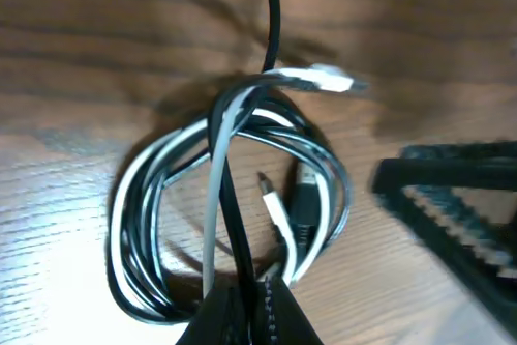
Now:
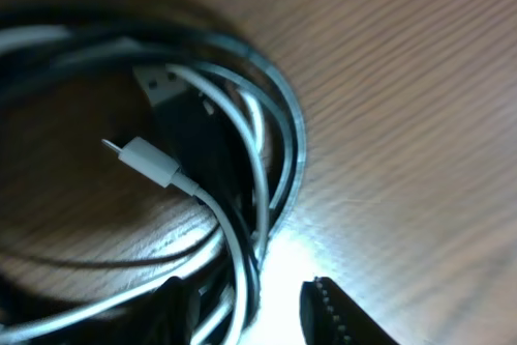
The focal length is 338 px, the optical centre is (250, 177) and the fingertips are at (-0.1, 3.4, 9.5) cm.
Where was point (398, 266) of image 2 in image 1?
[356, 321]
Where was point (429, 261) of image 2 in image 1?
[371, 323]
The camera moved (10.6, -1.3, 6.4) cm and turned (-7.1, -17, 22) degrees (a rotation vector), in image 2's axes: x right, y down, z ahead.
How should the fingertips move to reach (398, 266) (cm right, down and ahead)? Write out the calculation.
Match in image 1: (356, 321)
Lens distortion: small
Corrected for the turn = (356, 321) rotated by (7.1, 17, -22) degrees = (520, 218)
Shift in x = 520 − 398 = 122 px
Pixels from centre = 520 − 250 = 270 px
Depth = (focal length × move right − pixels from centre × move ahead) ÷ shift = (338 × 10.6 − 270 × 6.4) ÷ 122 = (3582.8 − 1728) ÷ 122 = 1854.8 ÷ 122 = 15.2 cm
Right of the camera = (x − centre x) × depth ÷ focal length = (398 − 250) × 15.2 ÷ 338 = 6.7 cm
Down from the camera = (y − centre y) × depth ÷ focal length = (266 − 177) × 15.2 ÷ 338 = 4.0 cm
From the fingertips = (right, down, depth) − fingertips = (6.7, 4.0, 15.2) − (-0.1, 3.4, 9.5) = (6.8, 0.6, 5.7) cm
If I closed now, would that point be between the fingertips? no
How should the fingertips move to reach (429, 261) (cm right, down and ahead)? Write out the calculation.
Match in image 1: (371, 323)
Lens distortion: small
Corrected for the turn = (371, 323) rotated by (7.1, 17, -22) degrees = (540, 215)
Shift in x = 540 − 429 = 111 px
Pixels from centre = 540 − 250 = 290 px
Depth = (focal length × move right − pixels from centre × move ahead) ÷ shift = (338 × 10.6 − 290 × 6.4) ÷ 111 = (3582.8 − 1856) ÷ 111 = 1726.8 ÷ 111 = 15.6 cm
Right of the camera = (x − centre x) × depth ÷ focal length = (429 − 250) × 15.6 ÷ 338 = 8.3 cm
Down from the camera = (y − centre y) × depth ÷ focal length = (261 − 177) × 15.6 ÷ 338 = 3.9 cm
From the fingertips = (right, down, depth) − fingertips = (8.3, 3.9, 15.6) − (-0.1, 3.4, 9.5) = (8.4, 0.5, 6.1) cm
If I closed now, would that point be between the fingertips? no
